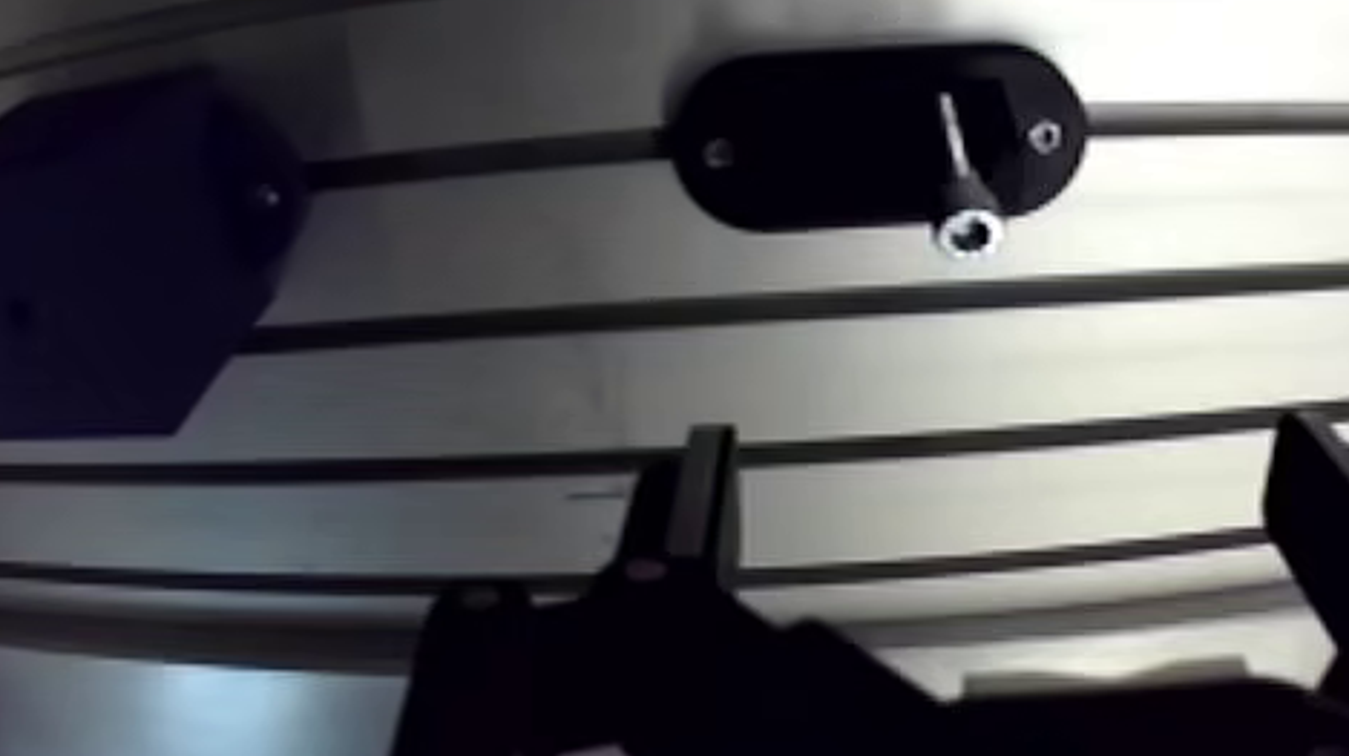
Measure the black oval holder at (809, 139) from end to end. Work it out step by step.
Real span ≈ 10.5 cm
Edges: (669, 149), (1085, 130)
Span in pixels = √((1085 - 669)² + (149 - 130)²) = 416 px
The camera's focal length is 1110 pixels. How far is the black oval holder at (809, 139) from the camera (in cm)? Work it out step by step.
Depth = focal length · real span / span in pixels = 1110 · 10.5 / 416 = 28.0 cm
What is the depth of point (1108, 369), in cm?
31.8
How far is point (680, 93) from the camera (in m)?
0.274
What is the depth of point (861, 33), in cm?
26.8
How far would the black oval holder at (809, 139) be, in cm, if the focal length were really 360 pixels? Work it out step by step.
Depth = focal length · real span / span in pixels = 360 · 10.5 / 416 = 9.1 cm
